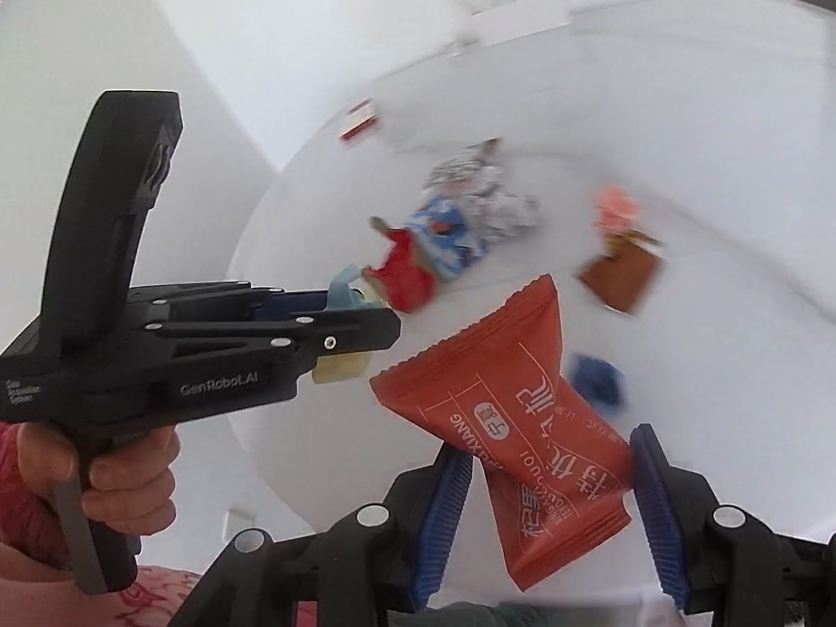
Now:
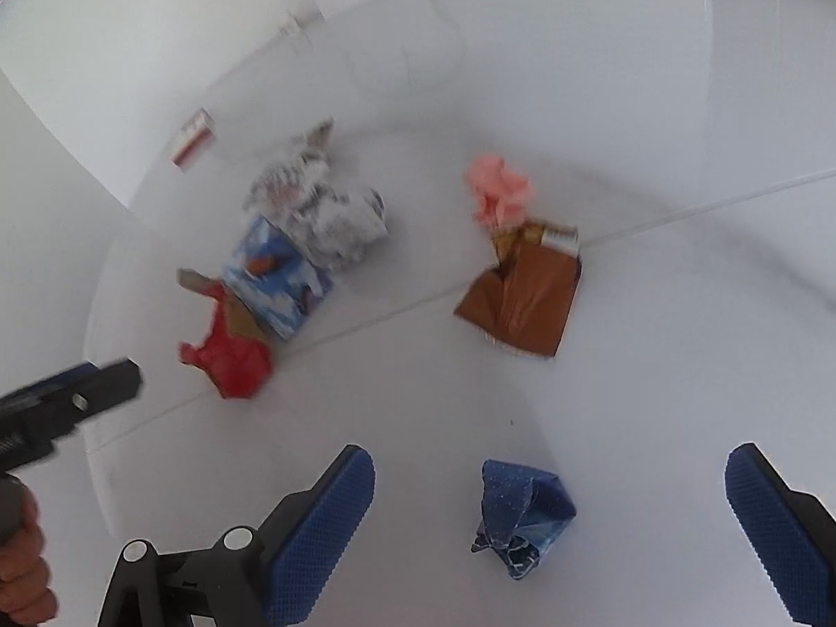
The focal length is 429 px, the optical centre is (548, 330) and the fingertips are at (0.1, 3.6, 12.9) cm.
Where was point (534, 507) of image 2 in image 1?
[595, 394]
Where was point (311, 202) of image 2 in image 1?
[487, 193]
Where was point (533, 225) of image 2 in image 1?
[637, 234]
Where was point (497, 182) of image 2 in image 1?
[616, 204]
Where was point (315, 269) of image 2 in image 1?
[477, 238]
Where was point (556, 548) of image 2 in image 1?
[606, 420]
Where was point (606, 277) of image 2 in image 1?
[676, 277]
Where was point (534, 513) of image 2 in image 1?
[595, 397]
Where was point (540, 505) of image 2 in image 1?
[600, 394]
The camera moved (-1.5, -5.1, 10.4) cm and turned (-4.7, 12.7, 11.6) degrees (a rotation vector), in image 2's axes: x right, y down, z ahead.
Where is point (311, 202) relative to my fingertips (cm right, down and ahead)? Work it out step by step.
Match in image 1: (487, 193)
Lens distortion: too large to triangulate
Depth ≈ 21.5 cm
Right of the camera ≈ -13.8 cm
Down from the camera ≈ -7.5 cm
From the fingertips = (right, down, depth) - fingertips = (-13.8, -7.5, 21.5) - (0.1, 3.6, 12.9) = (-13.9, -11.1, 8.6) cm
Would the fingertips close on that exact spot? no
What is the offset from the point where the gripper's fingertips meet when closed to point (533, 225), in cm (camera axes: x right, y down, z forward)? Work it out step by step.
Match in image 1: (637, 234)
Lens distortion: too large to triangulate
Depth ≈ 20.8 cm
Right of the camera = (x - centre x) × depth / focal length = (533 - 548) × 20.8 / 429 = -0.7 cm
Down from the camera = (y - centre y) × depth / focal length = (225 - 330) × 20.8 / 429 = -5.1 cm
From the fingertips = (right, down, depth) - fingertips = (-0.7, -5.1, 20.8) - (0.1, 3.6, 12.9) = (-0.8, -8.7, 7.9) cm
Would the fingertips close on that exact spot? no
